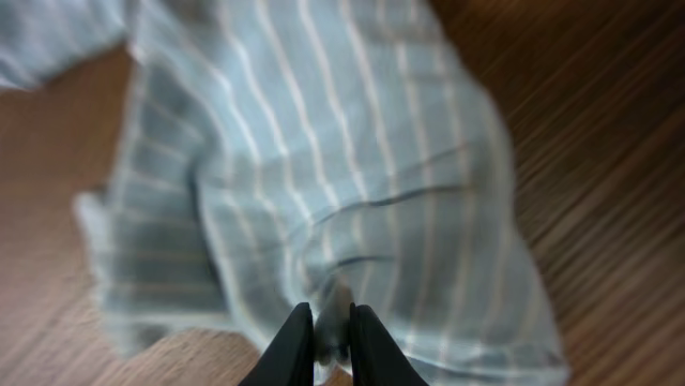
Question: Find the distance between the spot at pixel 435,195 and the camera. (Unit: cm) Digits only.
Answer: 9.4

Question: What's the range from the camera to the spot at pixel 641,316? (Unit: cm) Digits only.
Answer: 12.8

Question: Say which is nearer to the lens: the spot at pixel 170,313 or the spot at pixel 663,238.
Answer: spot at pixel 170,313

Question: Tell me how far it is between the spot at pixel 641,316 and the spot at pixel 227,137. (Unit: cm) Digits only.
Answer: 16.0

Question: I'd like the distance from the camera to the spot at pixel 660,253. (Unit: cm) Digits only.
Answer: 12.5

